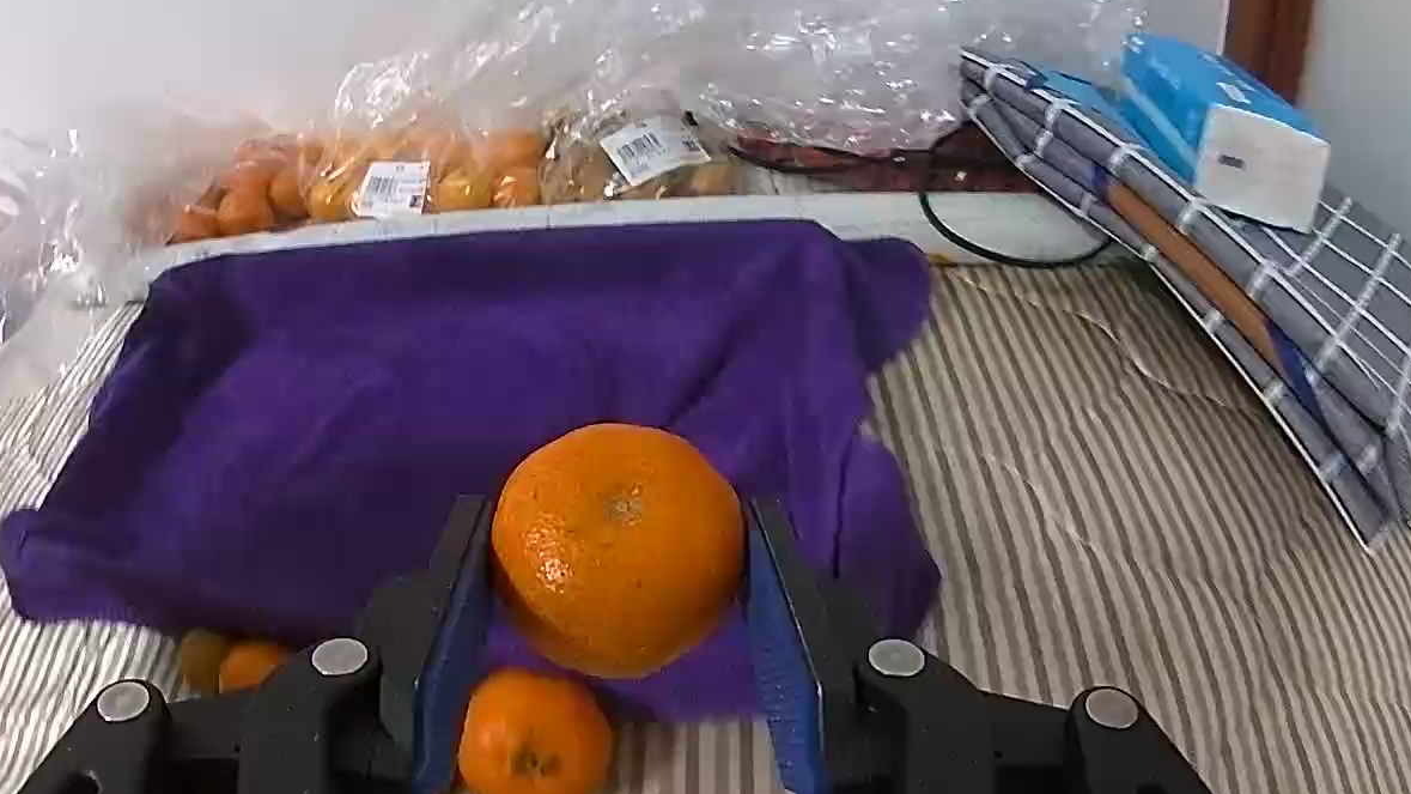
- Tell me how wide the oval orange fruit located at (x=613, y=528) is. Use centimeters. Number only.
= 3.8
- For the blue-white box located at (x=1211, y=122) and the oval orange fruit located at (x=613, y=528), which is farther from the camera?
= blue-white box
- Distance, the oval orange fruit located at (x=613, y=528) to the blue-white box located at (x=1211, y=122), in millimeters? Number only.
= 361
